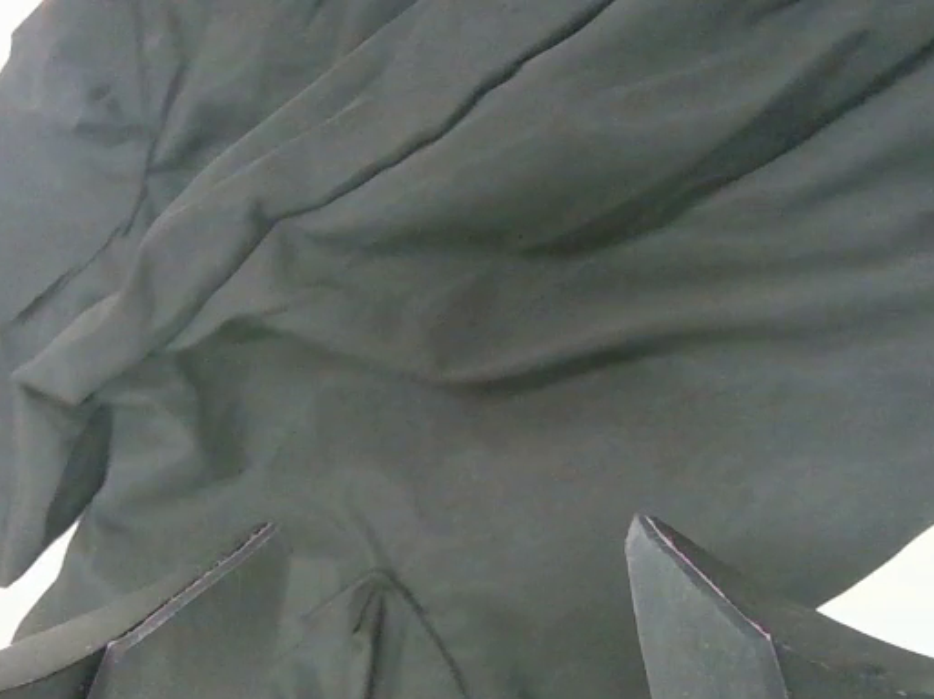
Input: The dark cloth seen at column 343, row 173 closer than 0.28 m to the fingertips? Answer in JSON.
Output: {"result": true}
